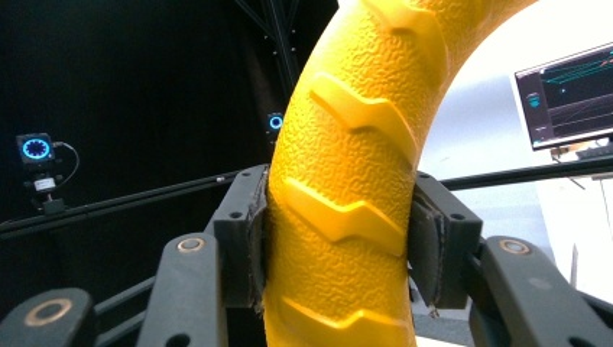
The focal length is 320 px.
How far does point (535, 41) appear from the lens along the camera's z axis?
133.0 centimetres

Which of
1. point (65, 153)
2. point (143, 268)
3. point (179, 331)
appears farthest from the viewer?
point (143, 268)

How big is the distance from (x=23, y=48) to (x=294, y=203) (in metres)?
1.20

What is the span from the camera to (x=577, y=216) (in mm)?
1857

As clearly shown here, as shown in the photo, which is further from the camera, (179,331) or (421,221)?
(421,221)

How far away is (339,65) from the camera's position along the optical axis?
0.240 feet

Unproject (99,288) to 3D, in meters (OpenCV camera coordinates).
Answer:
(-0.647, 0.361, 0.975)

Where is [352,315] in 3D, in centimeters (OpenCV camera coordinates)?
(1.1, 3.3, 7.3)

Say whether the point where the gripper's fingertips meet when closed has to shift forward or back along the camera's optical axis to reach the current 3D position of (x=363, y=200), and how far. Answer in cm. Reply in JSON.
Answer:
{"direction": "back", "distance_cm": 3.9}

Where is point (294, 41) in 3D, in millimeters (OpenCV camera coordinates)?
(-58, -652, 1549)

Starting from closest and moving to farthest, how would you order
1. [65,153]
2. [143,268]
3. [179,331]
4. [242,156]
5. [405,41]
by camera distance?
[179,331] < [405,41] < [65,153] < [143,268] < [242,156]

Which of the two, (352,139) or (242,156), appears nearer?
(352,139)

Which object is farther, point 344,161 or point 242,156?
point 242,156

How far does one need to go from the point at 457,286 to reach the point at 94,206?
3.579 ft

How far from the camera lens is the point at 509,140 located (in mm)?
1434

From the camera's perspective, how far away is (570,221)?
73.77 inches

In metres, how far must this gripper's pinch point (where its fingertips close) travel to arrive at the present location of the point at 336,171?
0.04

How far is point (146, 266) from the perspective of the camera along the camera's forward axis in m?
1.07

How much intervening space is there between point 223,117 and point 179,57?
28.2 cm

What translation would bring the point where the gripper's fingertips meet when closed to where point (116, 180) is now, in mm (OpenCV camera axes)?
(-627, 16, 907)

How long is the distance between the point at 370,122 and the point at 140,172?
1.16m

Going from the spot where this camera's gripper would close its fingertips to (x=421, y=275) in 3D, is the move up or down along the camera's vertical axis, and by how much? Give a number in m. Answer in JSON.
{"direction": "down", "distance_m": 0.020}

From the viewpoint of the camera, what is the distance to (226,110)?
1.34 meters

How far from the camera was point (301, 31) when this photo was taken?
5.007ft

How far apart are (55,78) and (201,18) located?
0.60 metres

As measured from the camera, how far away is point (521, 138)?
1.40m
